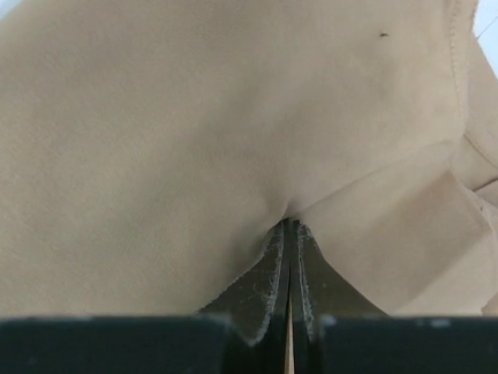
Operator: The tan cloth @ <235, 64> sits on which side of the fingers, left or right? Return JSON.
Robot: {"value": "left"}
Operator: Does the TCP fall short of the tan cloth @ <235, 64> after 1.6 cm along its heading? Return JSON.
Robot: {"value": true}
